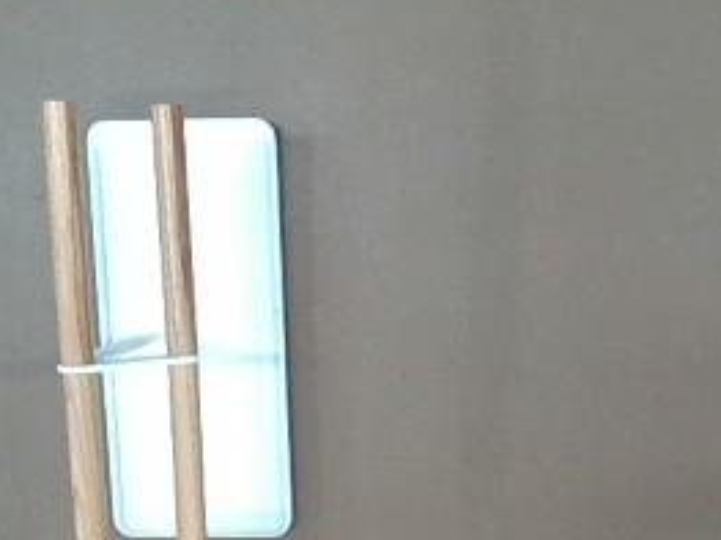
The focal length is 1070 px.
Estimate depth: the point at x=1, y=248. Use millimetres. 652 mm.
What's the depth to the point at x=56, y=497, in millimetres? 653 mm.
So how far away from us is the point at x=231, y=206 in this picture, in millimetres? 626 mm.
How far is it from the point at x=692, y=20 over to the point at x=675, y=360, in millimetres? 189 mm.
